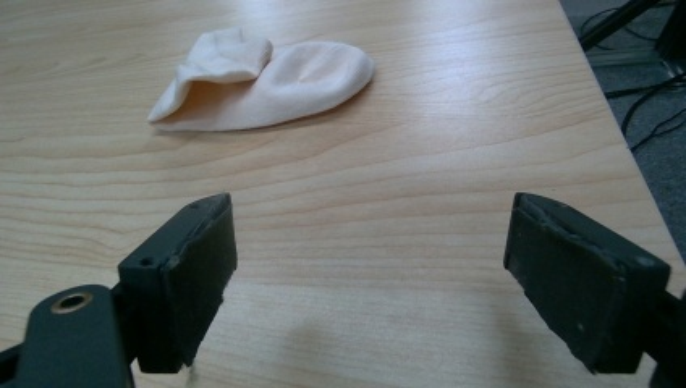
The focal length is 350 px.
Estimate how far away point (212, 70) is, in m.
0.204
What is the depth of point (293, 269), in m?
0.131
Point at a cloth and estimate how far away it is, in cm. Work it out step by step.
Position in the image: (246, 84)
Edge pixels: (175, 79), (369, 79)
Size in the image = 369 - 175 = 194 px
True size ≈ 11.2 cm
Distance = focal length * true size / size in the image = 350 * 11.2 / 194 = 20.2 cm
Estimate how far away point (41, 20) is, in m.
0.382
